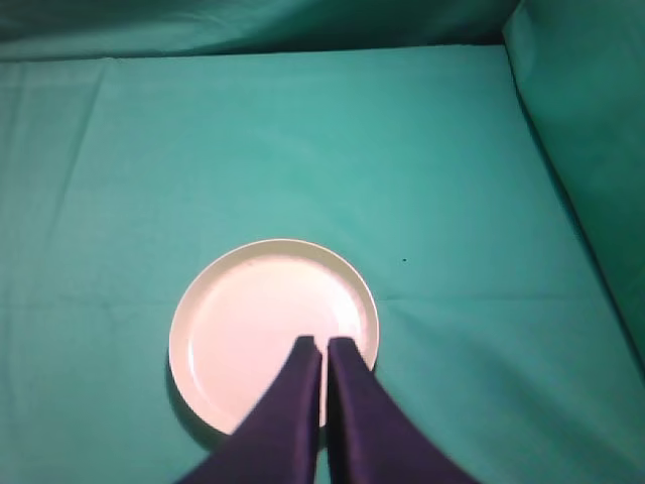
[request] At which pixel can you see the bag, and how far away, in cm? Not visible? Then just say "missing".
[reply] missing
[request] Estimate depth: the spot at pixel (592, 261). Use cm. Tell me briefly.
[reply] Estimated at 47 centimetres.
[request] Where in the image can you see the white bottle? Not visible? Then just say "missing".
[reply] missing
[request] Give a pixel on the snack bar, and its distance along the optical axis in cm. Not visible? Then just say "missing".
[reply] missing
[request] Could you estimate how far the spot at pixel (292, 301) is from the camera? Use cm. Tell me briefly.
[reply] That's 47 centimetres.
